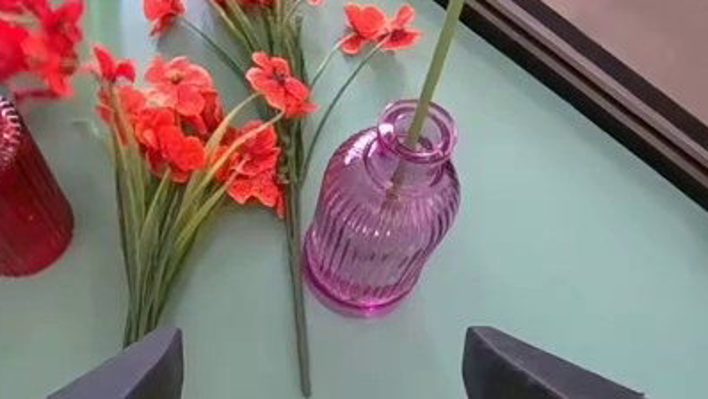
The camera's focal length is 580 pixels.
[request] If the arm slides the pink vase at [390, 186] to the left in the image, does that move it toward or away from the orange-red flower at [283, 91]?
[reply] toward
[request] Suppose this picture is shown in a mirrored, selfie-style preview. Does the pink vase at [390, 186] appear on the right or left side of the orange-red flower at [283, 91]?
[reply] left
